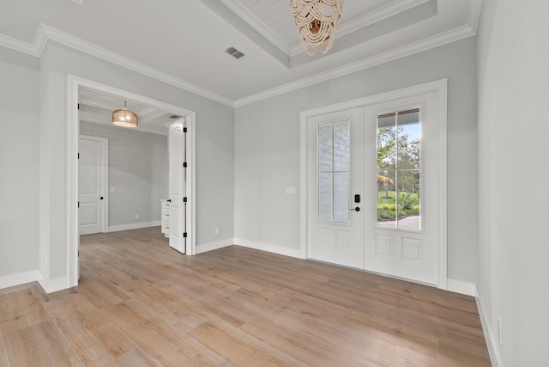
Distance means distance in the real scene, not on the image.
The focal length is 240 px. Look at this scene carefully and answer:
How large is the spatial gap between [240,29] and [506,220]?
301cm

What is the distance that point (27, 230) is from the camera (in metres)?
3.03

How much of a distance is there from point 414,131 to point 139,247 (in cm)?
526

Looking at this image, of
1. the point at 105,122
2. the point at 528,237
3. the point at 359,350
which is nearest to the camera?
the point at 528,237

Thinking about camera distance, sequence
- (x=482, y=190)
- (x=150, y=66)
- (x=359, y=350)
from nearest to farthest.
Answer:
(x=359, y=350) < (x=482, y=190) < (x=150, y=66)

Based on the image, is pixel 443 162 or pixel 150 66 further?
pixel 150 66

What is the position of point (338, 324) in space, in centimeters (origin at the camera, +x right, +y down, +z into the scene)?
(57, 125, 211)

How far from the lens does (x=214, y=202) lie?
4641mm

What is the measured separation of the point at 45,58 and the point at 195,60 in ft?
5.65

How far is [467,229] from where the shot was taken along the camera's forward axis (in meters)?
2.66

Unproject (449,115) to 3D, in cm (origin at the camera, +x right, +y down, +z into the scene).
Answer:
(203, -79, 277)

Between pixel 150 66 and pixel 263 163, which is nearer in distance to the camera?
pixel 150 66

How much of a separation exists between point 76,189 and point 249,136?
287cm

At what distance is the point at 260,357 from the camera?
170cm

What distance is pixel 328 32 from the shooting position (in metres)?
2.00

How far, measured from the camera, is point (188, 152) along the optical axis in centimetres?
425

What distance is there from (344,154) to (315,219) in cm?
114

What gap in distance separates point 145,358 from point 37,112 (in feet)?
11.2

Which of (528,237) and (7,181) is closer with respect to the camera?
(528,237)

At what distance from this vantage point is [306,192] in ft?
13.0

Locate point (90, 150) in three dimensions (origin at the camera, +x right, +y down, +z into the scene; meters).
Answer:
(-4.78, -0.85, 6.18)

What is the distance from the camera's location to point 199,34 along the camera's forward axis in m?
2.81

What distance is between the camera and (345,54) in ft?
10.5
